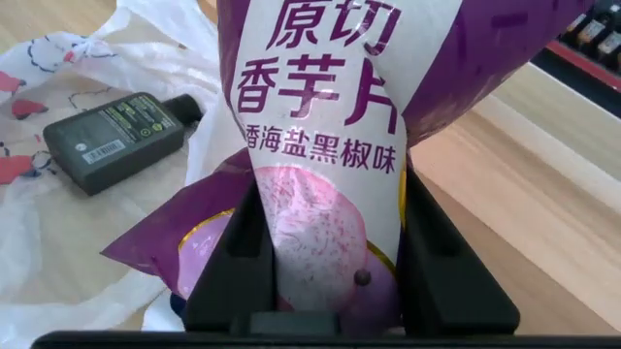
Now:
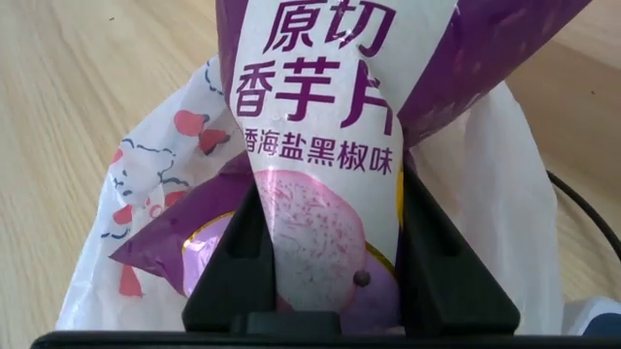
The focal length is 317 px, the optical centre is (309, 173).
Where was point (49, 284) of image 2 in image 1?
out of view
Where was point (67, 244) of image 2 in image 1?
out of view
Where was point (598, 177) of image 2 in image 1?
hidden
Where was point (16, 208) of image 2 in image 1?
out of view
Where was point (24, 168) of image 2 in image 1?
out of view
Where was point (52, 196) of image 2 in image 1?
out of view
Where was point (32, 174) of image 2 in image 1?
out of view
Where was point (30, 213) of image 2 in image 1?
out of view
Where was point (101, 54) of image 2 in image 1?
out of view
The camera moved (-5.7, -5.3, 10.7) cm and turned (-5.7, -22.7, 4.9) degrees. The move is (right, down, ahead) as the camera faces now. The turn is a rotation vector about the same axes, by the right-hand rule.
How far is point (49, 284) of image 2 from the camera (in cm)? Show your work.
In image 1: out of view, so can't triangulate
Depth by eye: about 22.6 cm
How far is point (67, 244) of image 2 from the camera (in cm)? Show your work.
In image 1: out of view, so can't triangulate
Depth by eye: about 24.2 cm
